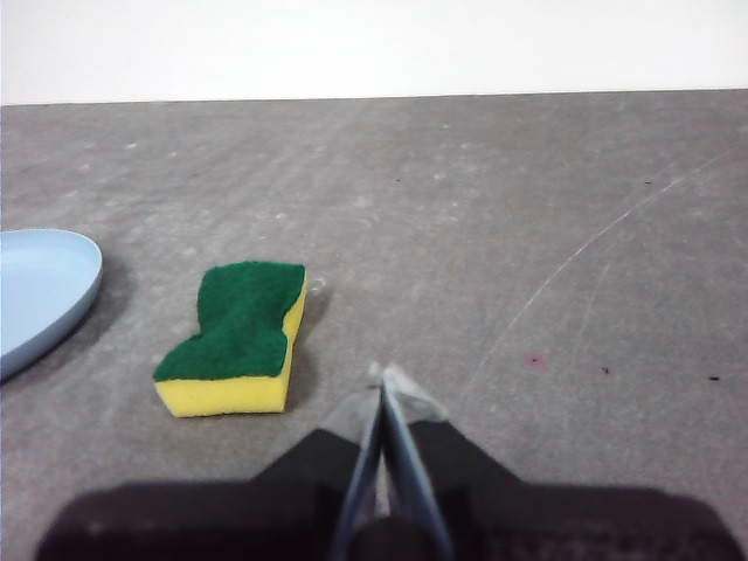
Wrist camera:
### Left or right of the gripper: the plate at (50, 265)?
Left.

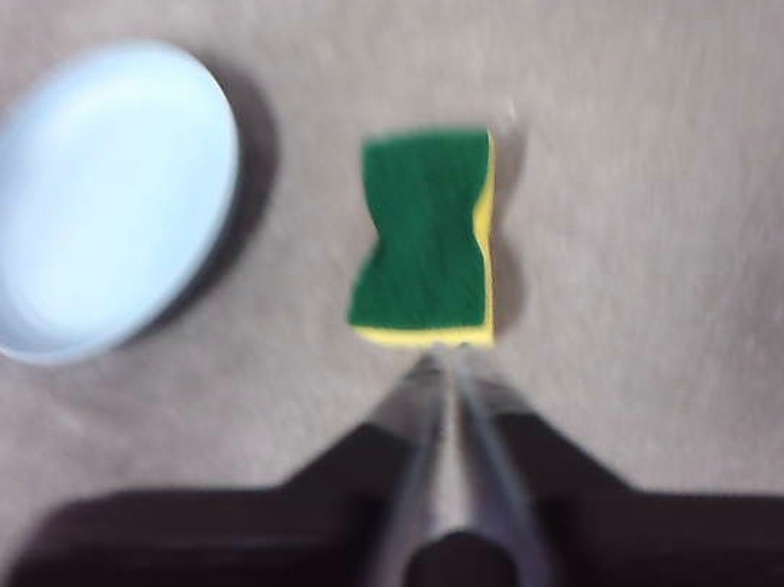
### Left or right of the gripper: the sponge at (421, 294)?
Left.

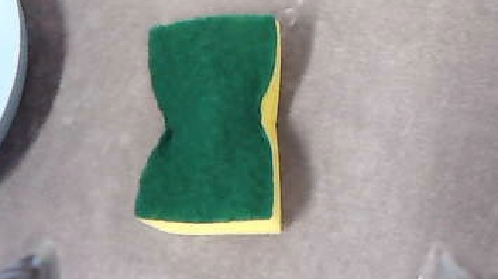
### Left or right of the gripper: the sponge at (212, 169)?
Left.

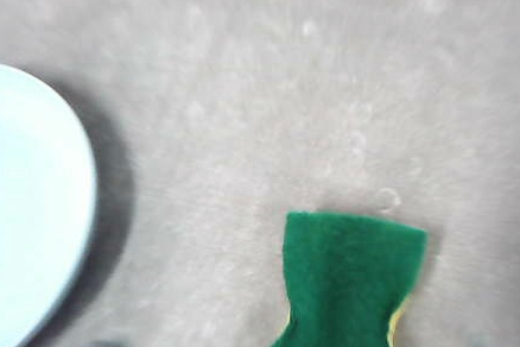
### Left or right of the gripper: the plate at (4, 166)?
Left.

